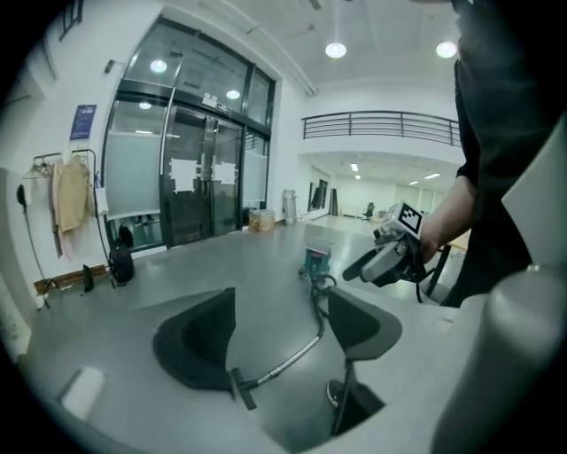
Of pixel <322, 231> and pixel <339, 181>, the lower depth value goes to pixel <322, 231>.
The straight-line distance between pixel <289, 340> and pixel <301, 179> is 4.6 m.
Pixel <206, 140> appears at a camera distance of 2.1 m.
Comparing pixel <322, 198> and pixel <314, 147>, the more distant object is pixel <322, 198>.
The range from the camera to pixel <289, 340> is 0.8 m.
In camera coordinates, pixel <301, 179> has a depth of 4.6 m.
